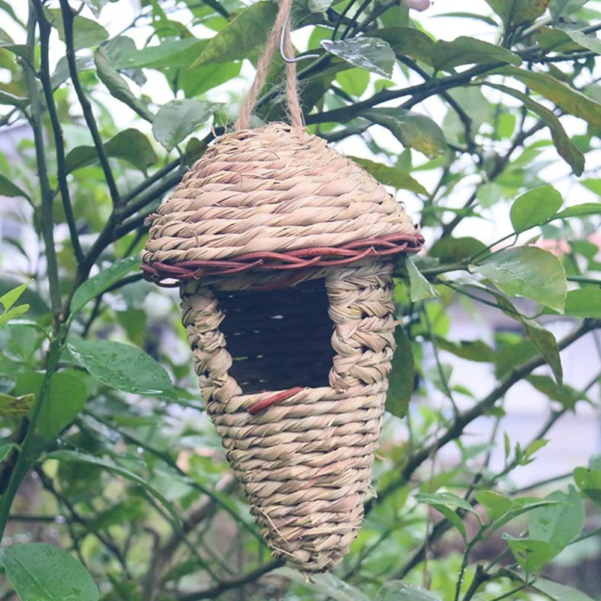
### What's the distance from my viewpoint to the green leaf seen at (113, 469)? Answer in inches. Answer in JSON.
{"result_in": 25.7}

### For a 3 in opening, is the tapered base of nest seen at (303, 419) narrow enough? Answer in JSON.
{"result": false}

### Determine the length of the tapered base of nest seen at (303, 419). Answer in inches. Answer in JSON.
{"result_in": 5.8}

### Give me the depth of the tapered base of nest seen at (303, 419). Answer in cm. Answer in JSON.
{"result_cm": 58.9}

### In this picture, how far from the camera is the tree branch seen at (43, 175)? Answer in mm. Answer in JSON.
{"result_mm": 703}

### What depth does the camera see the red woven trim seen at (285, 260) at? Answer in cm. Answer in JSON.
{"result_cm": 56.9}

